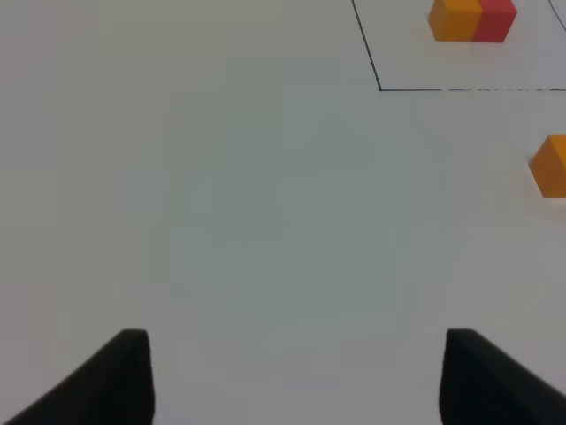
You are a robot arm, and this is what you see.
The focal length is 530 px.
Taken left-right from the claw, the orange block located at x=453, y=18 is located 15 centimeters right.
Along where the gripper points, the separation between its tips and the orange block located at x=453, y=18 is 41 centimeters.
